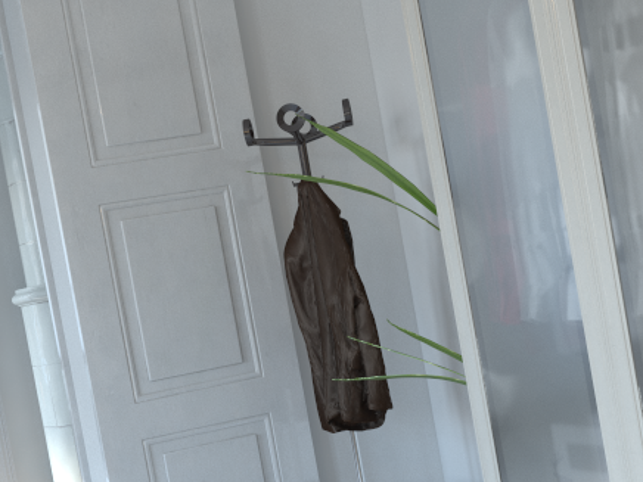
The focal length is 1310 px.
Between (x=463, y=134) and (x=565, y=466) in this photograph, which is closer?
(x=565, y=466)

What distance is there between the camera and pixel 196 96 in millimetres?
4056

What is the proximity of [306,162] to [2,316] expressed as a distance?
134 inches

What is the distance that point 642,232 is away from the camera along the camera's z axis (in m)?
4.27

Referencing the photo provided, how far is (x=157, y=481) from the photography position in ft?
12.8

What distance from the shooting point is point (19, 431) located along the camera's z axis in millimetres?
6794

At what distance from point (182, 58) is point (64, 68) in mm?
371

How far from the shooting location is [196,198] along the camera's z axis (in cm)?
402

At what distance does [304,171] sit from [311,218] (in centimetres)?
17

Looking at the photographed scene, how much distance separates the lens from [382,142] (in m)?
4.37

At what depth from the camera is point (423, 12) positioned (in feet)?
18.7

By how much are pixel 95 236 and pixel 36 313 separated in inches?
106

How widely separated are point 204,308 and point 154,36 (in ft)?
2.77

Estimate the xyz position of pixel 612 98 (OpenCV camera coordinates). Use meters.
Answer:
(0.96, -0.47, 4.44)

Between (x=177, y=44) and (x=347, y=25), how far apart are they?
62 cm

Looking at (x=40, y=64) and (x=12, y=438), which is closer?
(x=40, y=64)

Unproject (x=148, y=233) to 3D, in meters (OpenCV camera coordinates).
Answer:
(-0.52, -0.02, 3.95)

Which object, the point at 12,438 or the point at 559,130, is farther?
the point at 12,438

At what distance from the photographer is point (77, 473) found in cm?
639

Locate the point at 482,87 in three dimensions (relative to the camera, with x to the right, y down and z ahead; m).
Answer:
(0.61, -0.58, 5.08)

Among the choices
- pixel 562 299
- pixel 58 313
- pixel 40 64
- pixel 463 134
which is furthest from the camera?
pixel 463 134

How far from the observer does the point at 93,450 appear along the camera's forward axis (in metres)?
4.00

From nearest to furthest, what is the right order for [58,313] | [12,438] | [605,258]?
1. [605,258]
2. [58,313]
3. [12,438]
